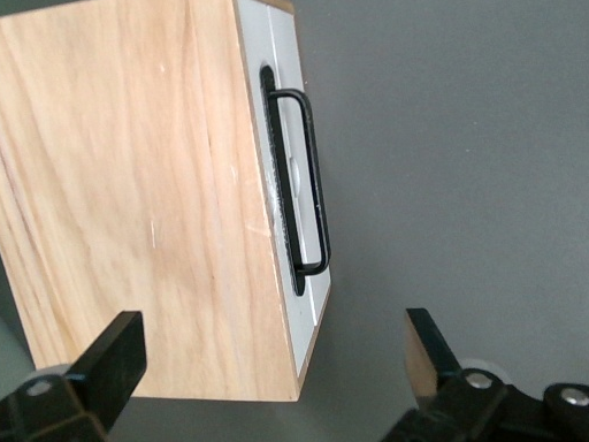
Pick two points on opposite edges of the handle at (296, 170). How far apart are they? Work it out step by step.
True size ≈ 16.5 cm
Edges: (285, 88), (312, 274)
Size in pixels = √((312 - 285)² + (274 - 88)²) = 188 px
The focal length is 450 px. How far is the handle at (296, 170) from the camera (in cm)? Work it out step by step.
Distance = focal length · true size / size in pixels = 450 · 16.5 / 188 = 39.5 cm
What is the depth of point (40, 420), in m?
0.09
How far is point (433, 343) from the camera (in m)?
0.12
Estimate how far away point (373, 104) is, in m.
0.52
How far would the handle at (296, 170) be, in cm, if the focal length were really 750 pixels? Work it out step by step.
Distance = focal length · true size / size in pixels = 750 · 16.5 / 188 = 65.8 cm
